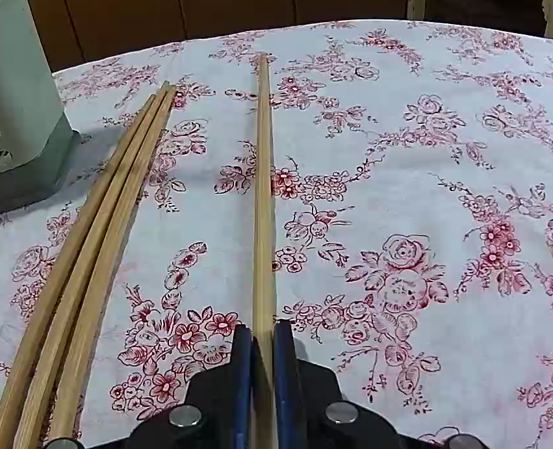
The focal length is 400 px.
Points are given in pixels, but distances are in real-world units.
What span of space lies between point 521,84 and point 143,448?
318mm

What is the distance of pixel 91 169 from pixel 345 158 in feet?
0.439

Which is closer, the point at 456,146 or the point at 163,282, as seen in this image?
the point at 163,282

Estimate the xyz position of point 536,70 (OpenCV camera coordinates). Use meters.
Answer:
(0.219, -0.131, 0.267)

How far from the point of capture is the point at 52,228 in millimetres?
173

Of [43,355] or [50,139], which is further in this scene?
[50,139]

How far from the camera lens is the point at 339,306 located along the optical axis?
0.138 m

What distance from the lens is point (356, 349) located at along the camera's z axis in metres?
0.127

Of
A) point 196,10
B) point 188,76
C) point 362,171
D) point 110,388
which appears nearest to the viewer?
point 110,388

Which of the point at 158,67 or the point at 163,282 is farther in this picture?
the point at 158,67

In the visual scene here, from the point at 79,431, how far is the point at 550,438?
0.158 meters

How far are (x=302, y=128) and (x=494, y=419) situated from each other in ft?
0.546

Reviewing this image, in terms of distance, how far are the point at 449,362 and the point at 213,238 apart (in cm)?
10.2

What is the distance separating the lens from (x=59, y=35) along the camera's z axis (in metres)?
1.136

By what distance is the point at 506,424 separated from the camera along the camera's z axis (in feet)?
0.336

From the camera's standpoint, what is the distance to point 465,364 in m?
0.119

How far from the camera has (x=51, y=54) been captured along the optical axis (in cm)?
117.9

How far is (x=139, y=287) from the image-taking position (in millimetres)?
148

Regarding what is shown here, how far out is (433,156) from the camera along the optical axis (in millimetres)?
192

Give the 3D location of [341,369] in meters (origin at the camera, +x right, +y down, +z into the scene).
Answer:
(0.021, 0.046, 0.122)

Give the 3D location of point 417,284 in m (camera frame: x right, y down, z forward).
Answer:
(0.053, 0.022, 0.142)

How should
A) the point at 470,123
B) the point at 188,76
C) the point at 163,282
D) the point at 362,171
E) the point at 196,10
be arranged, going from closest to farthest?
the point at 163,282
the point at 362,171
the point at 470,123
the point at 188,76
the point at 196,10

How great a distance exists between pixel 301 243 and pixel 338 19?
1368mm
